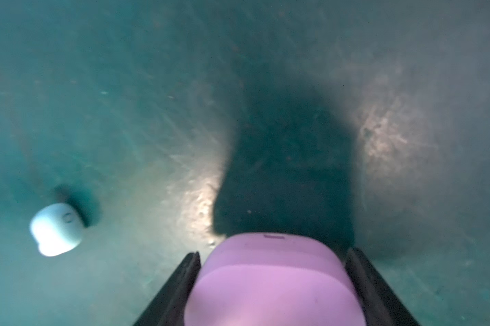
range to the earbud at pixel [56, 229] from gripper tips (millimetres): 99
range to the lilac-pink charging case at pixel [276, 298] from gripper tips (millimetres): 20
